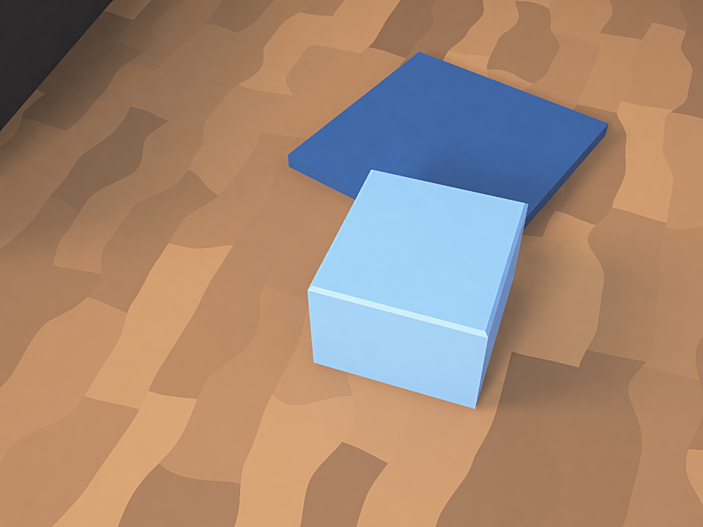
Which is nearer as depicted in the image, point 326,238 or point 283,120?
point 326,238

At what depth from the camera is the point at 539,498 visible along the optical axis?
20.5cm

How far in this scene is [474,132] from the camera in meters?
0.303

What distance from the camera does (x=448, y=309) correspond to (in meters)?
0.204

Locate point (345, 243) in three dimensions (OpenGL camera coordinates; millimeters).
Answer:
(-2, 6, -221)

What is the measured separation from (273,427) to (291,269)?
0.201ft

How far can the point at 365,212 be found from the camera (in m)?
0.230

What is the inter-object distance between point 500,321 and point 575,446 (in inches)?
1.80

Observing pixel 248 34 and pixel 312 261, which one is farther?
pixel 248 34

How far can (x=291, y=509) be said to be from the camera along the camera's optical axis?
0.669ft

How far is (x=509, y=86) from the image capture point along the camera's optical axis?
0.325m

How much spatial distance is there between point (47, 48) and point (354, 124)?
0.479ft

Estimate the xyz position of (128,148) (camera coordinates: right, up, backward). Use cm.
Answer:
(-8.9, 4.6, -31.0)

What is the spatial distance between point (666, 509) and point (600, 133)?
0.153 metres

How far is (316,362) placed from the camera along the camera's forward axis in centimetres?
23.4

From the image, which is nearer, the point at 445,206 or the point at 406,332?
the point at 406,332

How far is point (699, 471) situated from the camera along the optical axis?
0.209 metres

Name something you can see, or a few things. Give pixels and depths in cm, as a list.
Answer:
- tile (452, 136): 30.2 cm
